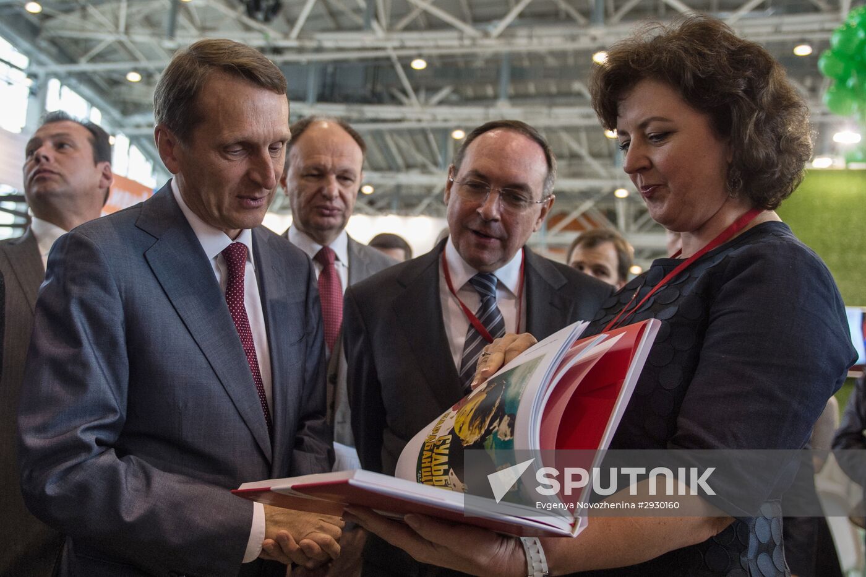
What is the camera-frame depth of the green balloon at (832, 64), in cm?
423.6
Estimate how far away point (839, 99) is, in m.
4.082
